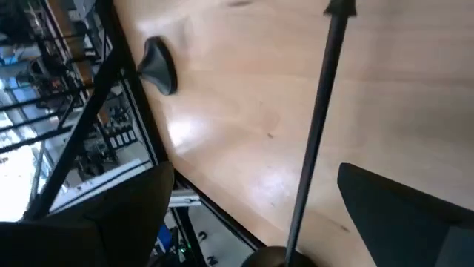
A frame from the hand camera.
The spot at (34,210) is 20.7 cm above the table.
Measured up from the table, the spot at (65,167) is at 14.8 cm.
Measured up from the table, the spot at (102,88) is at 5.4 cm.
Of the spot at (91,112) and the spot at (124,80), the spot at (124,80) is lower.
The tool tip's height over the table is 4.9 cm.
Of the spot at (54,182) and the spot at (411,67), the spot at (54,182) is higher.
